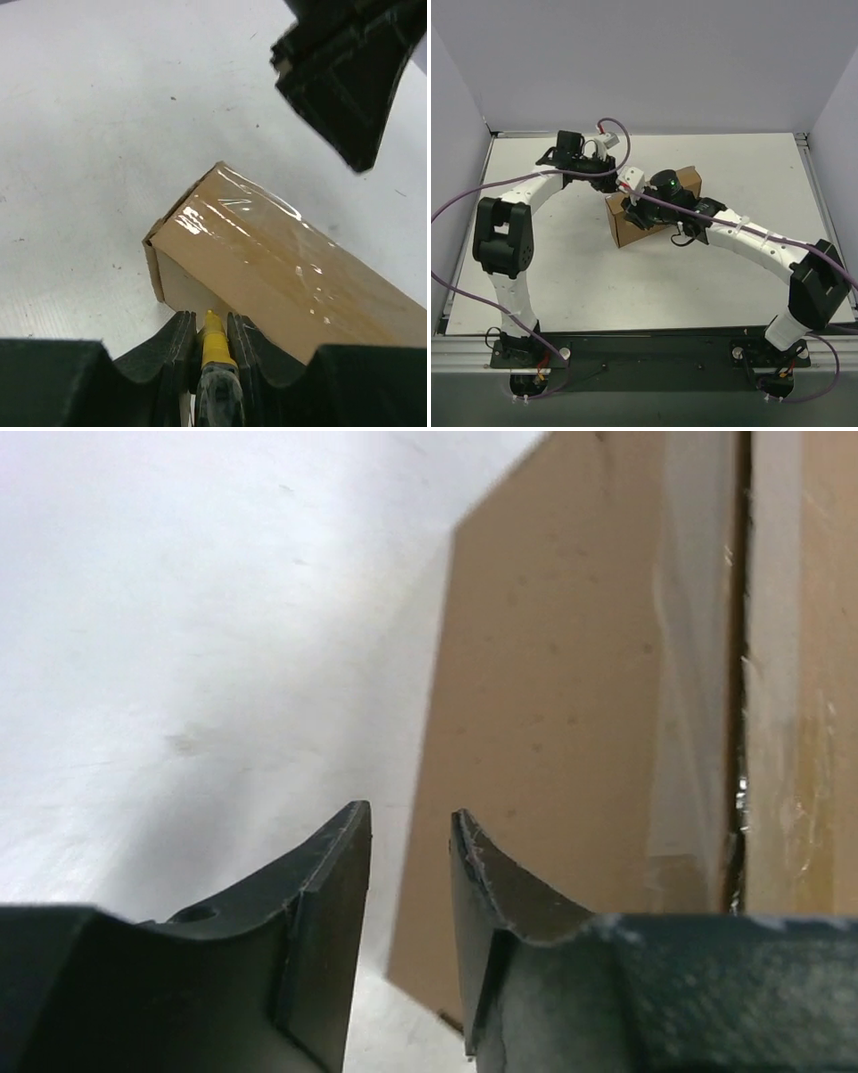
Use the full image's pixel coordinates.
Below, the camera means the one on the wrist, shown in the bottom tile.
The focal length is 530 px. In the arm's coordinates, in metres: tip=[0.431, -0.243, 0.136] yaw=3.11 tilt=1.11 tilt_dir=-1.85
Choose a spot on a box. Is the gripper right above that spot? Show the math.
Box: pixel (563, 699)
Where the gripper would land: (308, 829)
Error right in the picture ≈ 0.061 m
Error up in the picture ≈ 0.044 m
Picture right, in the arm's axes = (cos(yaw), sin(yaw)) = (cos(3.11), sin(3.11)) = (-1.000, 0.032)
Picture up, in the arm's axes = (-sin(yaw), cos(yaw)) = (-0.032, -1.000)
Move = error right · picture right + error up · picture up = 0.061 · (-1.000, 0.032) + 0.044 · (-0.032, -1.000) = (-0.062, -0.042) m
New position = tip + move = (0.431, -0.243) + (-0.062, -0.042) = (0.369, -0.285) m
Distance to move = √((-0.062)² + (-0.042)²) = 0.075 m
Lined up (within 0.02 m)? 0.075 ≥ 0.02, so no
